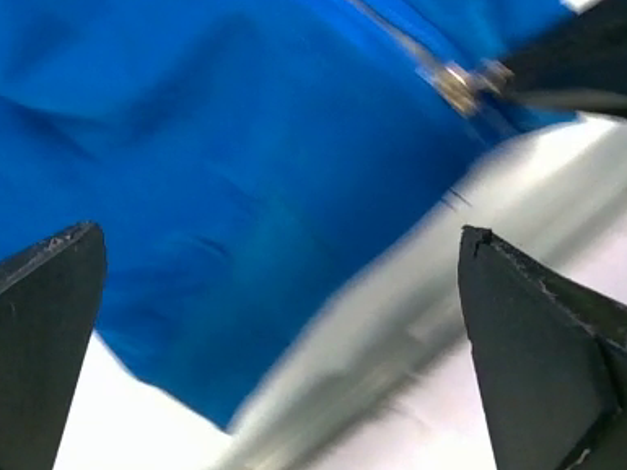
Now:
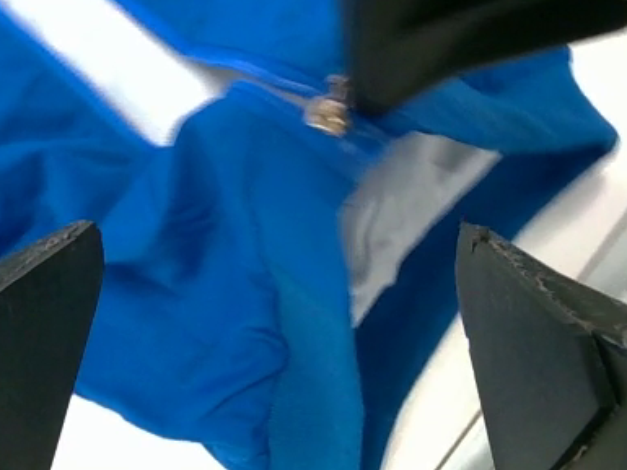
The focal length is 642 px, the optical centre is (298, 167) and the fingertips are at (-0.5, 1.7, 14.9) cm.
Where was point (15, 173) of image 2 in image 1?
out of view
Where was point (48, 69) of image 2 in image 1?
out of view
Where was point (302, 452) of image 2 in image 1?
[205, 360]
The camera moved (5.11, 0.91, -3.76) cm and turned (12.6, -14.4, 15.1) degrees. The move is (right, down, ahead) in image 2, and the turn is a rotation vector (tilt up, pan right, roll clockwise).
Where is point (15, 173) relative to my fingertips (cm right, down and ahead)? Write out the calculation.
In image 1: out of view, so can't triangulate
Estimated depth ≈ 29.0 cm
Right of the camera = (x - centre x) * depth / focal length = (15 - 298) * 29.0 / 642 = -12.8 cm
Down from the camera = (y - centre y) * depth / focal length = (173 - 167) * 29.0 / 642 = 0.3 cm
Offset = (right, down, depth) - fingertips = (-12.8, 0.3, 29.0) - (-0.5, 1.7, 14.9) = (-12.3, -1.4, 14.1) cm
Between the fingers? no
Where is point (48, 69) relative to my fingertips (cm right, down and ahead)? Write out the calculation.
In image 1: out of view, so can't triangulate
Estimated depth ≈ 34.9 cm
Right of the camera = (x - centre x) * depth / focal length = (48 - 298) * 34.9 / 642 = -13.6 cm
Down from the camera = (y - centre y) * depth / focal length = (69 - 167) * 34.9 / 642 = -5.3 cm
Offset = (right, down, depth) - fingertips = (-13.6, -5.3, 34.9) - (-0.5, 1.7, 14.9) = (-13.1, -7.0, 20.0) cm
Between the fingers? no
